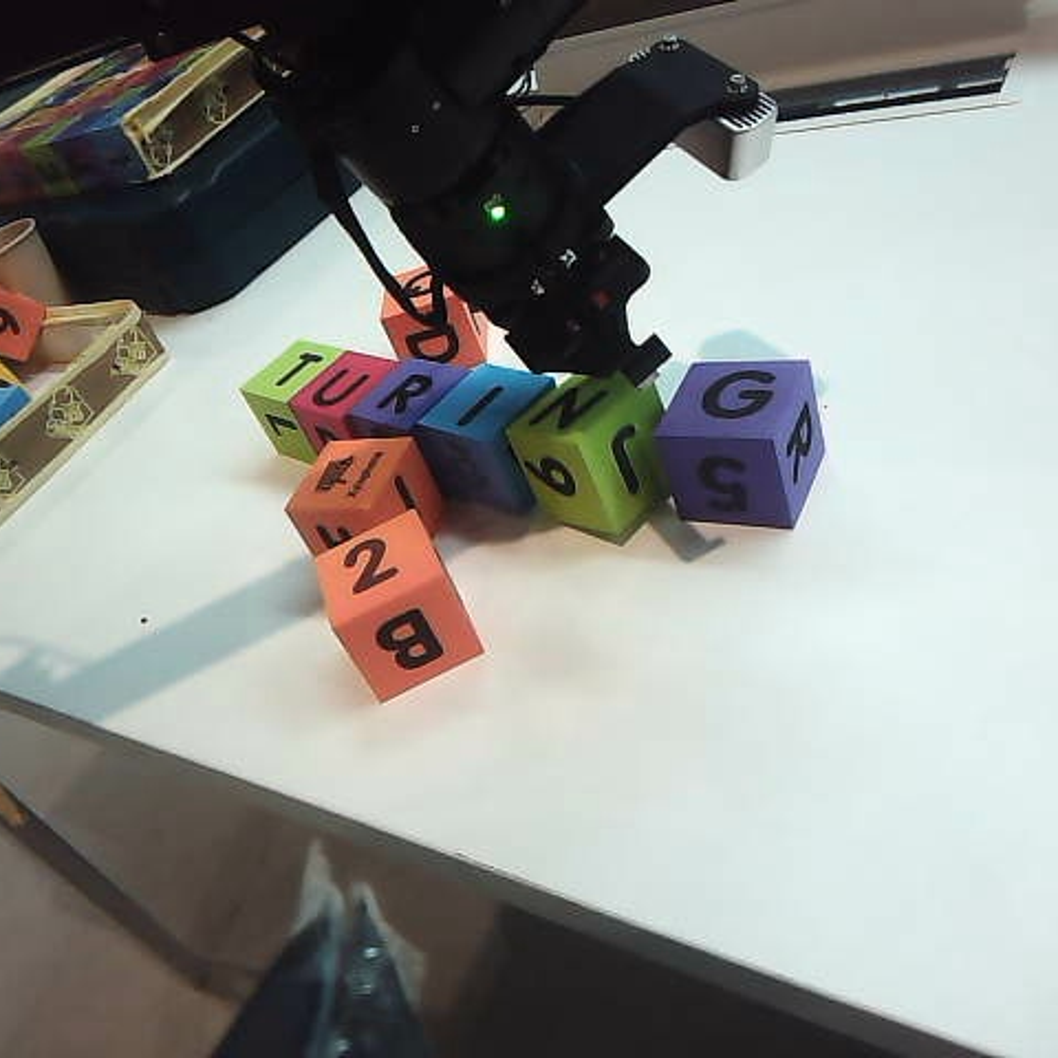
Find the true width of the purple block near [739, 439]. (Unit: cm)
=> Just about 7.1 cm.
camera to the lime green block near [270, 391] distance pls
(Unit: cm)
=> Roughly 57.5 cm from the viewpoint.
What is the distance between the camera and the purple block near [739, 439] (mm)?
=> Maybe 394 mm.
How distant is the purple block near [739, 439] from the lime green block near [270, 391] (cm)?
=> Just about 28.4 cm.
